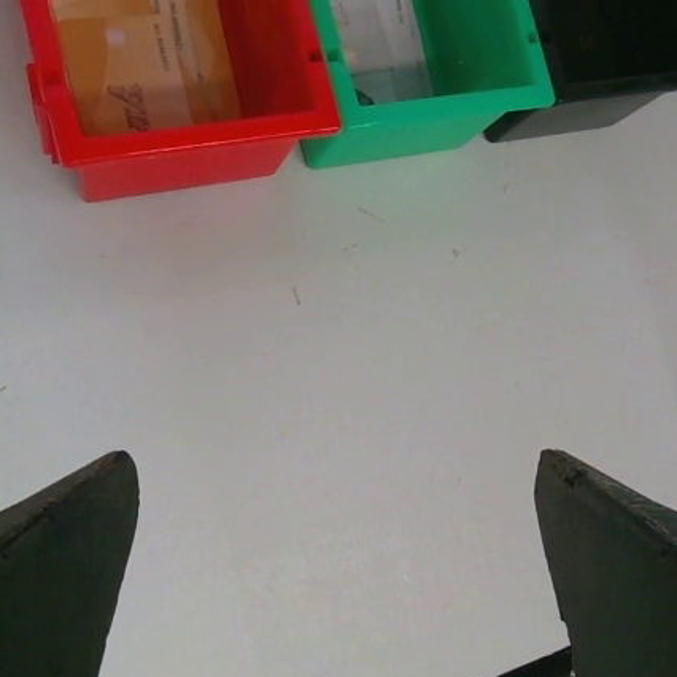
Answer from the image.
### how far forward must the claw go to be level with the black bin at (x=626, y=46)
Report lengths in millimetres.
353

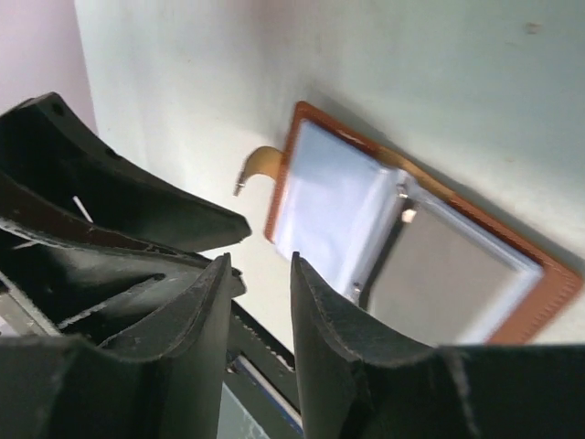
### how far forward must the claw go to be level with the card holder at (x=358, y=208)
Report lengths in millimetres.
61

